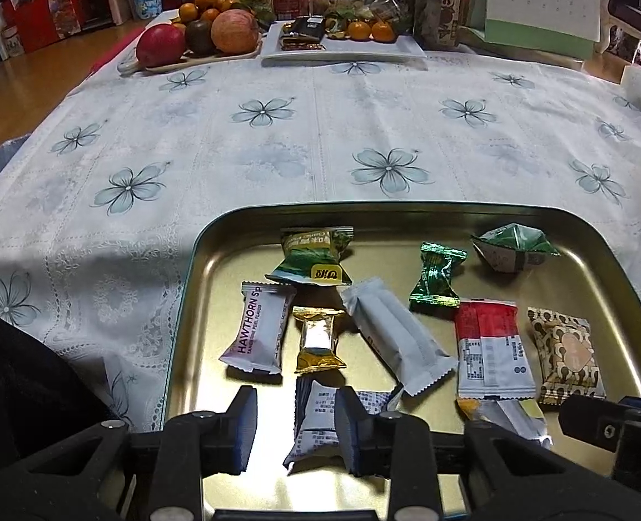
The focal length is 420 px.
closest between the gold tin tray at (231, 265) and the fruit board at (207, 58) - The gold tin tray
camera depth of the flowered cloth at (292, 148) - 41.3 cm
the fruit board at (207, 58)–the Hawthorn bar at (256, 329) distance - 54.3 cm
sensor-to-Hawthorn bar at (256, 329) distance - 24.3 cm
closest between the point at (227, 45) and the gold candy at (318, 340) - The gold candy at (318, 340)
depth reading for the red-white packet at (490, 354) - 23.2 cm
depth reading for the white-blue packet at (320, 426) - 19.1 cm
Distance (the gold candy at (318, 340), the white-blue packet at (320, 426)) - 5.5 cm
